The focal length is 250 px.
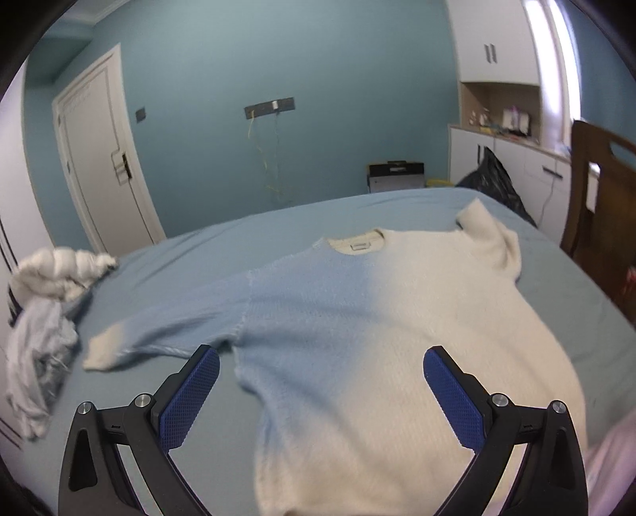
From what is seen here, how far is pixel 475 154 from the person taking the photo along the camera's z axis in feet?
4.514

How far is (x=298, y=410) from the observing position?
0.885 feet

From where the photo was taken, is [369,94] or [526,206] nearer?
[526,206]

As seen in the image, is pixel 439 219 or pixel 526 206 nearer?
pixel 439 219

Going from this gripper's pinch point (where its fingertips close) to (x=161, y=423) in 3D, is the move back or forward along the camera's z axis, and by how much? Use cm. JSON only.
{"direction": "back", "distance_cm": 7.6}

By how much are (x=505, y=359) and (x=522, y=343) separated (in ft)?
0.210

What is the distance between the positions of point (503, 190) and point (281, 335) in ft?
4.573

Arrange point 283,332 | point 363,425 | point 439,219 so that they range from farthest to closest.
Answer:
point 439,219
point 283,332
point 363,425

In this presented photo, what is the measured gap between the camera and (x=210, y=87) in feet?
3.827

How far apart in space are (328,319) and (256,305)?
0.481 feet

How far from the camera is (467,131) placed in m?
1.365

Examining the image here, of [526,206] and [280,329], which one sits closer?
[280,329]

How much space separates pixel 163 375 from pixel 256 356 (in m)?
0.202

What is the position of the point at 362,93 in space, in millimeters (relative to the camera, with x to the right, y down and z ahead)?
(284, -1285, 1362)

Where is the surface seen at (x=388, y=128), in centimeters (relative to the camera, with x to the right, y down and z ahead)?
(49.2, -108.7, 153.2)

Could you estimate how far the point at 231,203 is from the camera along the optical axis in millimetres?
1686

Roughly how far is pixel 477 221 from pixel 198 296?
72.7 centimetres

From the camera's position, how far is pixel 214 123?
1328mm

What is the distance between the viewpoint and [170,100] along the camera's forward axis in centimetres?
113.5

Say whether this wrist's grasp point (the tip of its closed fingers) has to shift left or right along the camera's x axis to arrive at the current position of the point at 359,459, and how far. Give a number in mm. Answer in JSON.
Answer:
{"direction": "right", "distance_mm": 44}

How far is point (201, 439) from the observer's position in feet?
0.887

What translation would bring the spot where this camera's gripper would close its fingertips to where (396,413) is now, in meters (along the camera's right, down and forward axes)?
(0.098, 0.148, 0.147)

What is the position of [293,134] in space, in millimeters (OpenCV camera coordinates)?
(-197, -976, 1485)

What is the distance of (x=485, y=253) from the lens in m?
0.502

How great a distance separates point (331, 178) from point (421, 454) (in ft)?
5.739

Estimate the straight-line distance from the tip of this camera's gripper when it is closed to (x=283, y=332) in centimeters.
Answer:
27.6

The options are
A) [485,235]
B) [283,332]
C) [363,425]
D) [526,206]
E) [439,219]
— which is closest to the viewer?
[363,425]
